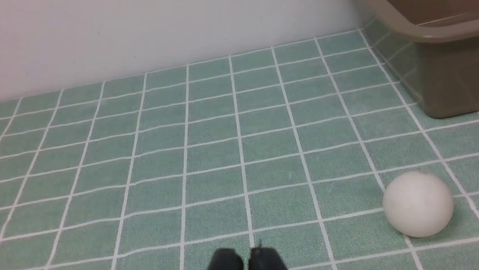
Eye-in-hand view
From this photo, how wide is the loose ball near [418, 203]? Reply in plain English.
Looks like 4.0 cm.
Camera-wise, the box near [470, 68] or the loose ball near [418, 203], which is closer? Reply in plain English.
Should be the loose ball.
